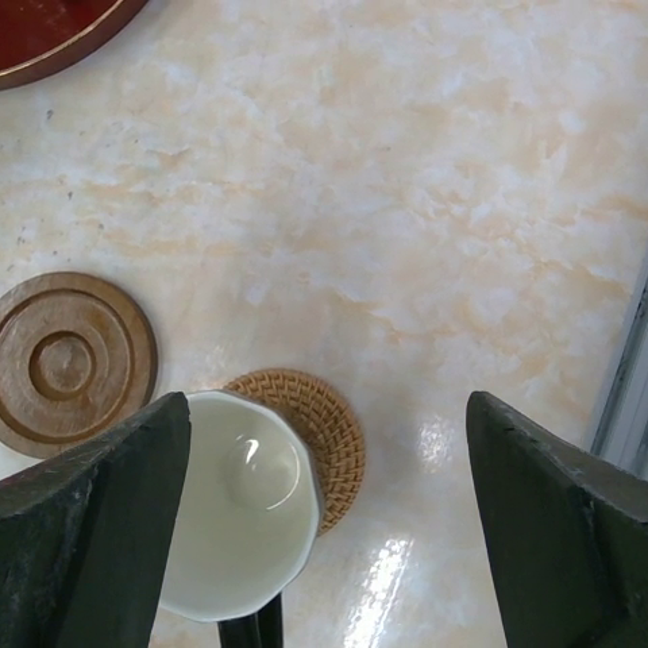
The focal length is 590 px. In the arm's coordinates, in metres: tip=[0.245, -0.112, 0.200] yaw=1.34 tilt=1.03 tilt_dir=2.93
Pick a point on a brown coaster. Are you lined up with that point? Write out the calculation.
Brown coaster: pixel (62, 357)
Spot straight below the gripper: (343, 415)
Offset right in the image ≈ -0.166 m
Offset up in the image ≈ 0.033 m
Image right, in the arm's axes = (cos(yaw), sin(yaw)) = (cos(1.34), sin(1.34)) = (0.229, 0.973)
Image up, in the arm's axes = (-sin(yaw), cos(yaw)) = (-0.973, 0.229)
Move = offset right * image right + offset up * image up = -0.166 * (0.229, 0.973) + 0.033 * (-0.973, 0.229) = (-0.070, -0.154) m
Goal = tip + move = (0.245, -0.112) + (-0.070, -0.154) = (0.175, -0.266) m
Length of the move = sqrt((-0.070)^2 + (-0.154)^2) = 0.169 m
Lined up (within 0.02 m)? 0.169 >= 0.02, so no
